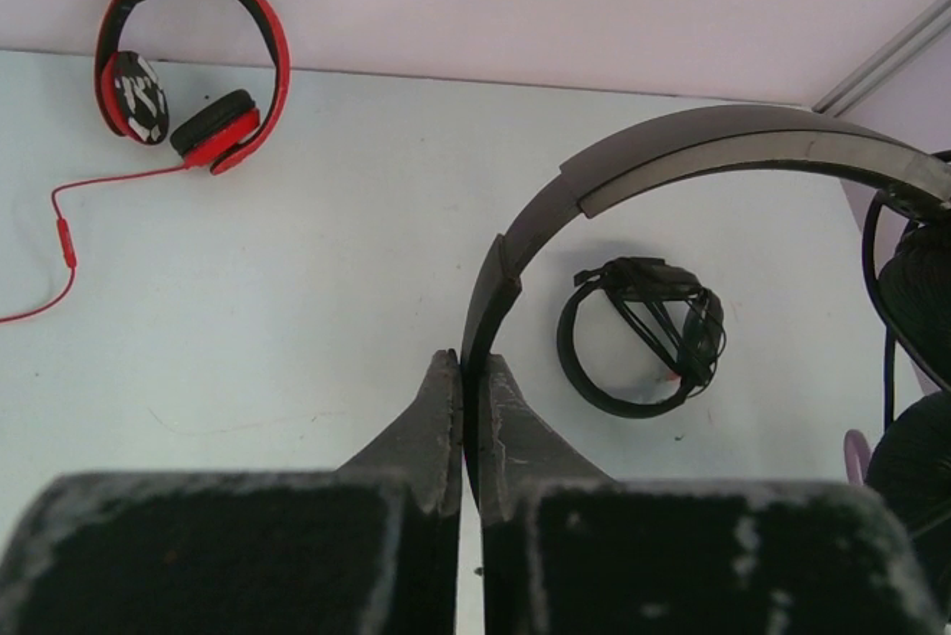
To slip past the ear cup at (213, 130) without contact, should the gripper travel along the left or right part of the frame?
Answer: right
Which side edge, left or right, could the ear cup reach with the shorter sideways trip?
Answer: left
